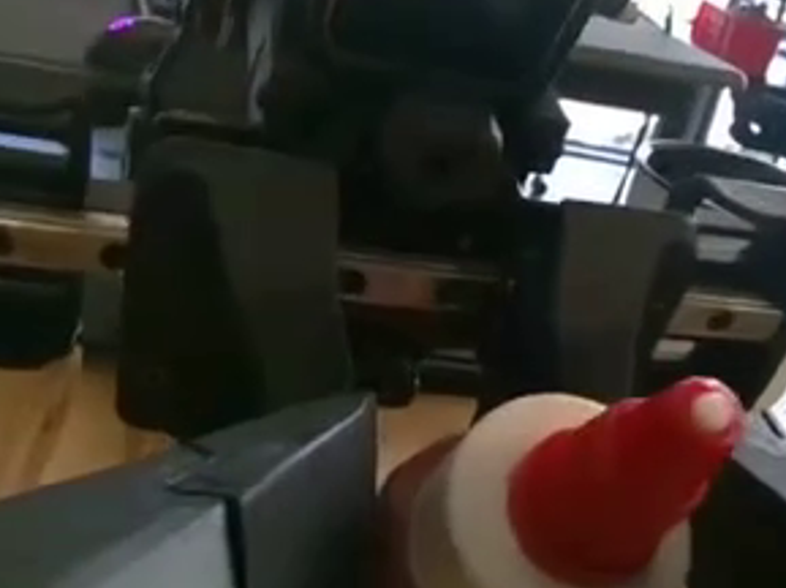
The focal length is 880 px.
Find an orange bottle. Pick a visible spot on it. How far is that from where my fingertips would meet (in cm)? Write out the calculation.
Where the fingertips would meet: pixel (531, 429), depth: about 10.9 cm
Orange bottle: pixel (534, 553), depth: about 8.2 cm
Forward = object depth - fingertip depth = 8.2 - 10.9 = -2.7 cm
Right of the fingertips: about -0.2 cm
Down from the fingertips: about 0.7 cm
Distance = sqrt(forward^2 + right^2 + down^2) = sqrt((-2.7)^2 + (-0.2)^2 + 0.7^2) = 2.8 cm
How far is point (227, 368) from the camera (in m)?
0.142
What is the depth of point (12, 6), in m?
0.840
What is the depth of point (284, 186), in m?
0.139
